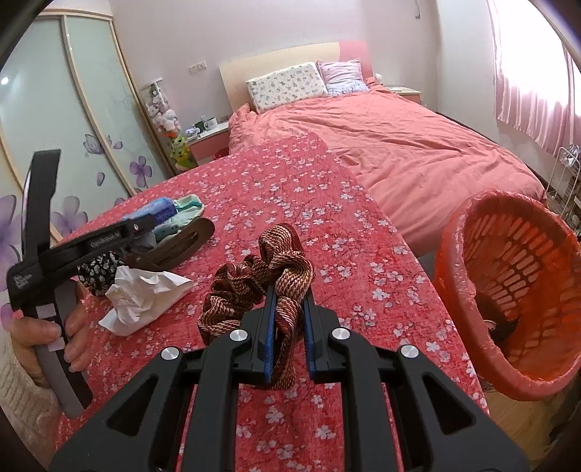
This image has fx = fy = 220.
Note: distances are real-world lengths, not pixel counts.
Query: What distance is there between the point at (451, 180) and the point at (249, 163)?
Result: 65.1cm.
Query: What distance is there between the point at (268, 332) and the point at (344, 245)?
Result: 13.8cm.
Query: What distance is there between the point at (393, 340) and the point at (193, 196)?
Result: 30.6cm.
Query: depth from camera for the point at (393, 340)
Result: 13.2cm.
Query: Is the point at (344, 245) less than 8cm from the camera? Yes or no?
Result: No.
